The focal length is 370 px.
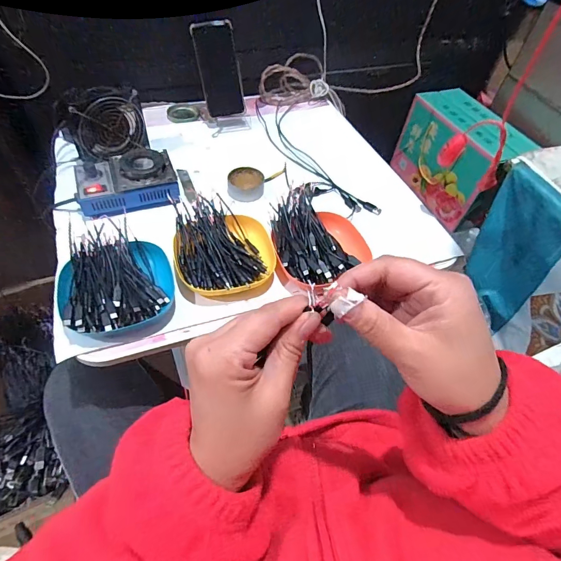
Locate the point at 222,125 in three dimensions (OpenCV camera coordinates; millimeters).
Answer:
(-120, -321, 761)

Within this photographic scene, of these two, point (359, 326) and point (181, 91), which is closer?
point (359, 326)

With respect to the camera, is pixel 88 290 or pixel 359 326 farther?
pixel 88 290

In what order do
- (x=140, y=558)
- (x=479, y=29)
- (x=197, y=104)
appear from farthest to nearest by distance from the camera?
(x=479, y=29)
(x=197, y=104)
(x=140, y=558)

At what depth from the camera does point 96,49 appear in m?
0.709

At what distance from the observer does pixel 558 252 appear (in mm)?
702

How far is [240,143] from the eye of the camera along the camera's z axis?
0.743 meters

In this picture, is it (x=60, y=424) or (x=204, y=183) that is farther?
(x=204, y=183)

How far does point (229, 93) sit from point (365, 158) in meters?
0.307

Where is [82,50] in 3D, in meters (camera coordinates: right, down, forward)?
(-0.374, -0.435, 0.696)

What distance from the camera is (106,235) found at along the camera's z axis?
0.508m

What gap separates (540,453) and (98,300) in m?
0.448

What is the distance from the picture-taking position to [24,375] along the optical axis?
2.695ft

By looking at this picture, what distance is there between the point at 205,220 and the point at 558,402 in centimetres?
45.5

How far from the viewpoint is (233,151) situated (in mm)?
724

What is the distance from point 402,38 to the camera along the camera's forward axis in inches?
35.32

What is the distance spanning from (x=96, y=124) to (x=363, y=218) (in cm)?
47.6

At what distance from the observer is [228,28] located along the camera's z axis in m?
0.693

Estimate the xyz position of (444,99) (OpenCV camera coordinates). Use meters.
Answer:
(0.445, -0.490, 0.999)

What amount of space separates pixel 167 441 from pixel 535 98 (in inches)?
42.91

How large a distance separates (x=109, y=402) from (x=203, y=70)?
24.48 inches

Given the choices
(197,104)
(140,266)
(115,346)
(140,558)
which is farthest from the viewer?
(197,104)

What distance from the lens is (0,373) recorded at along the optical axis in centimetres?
82.4
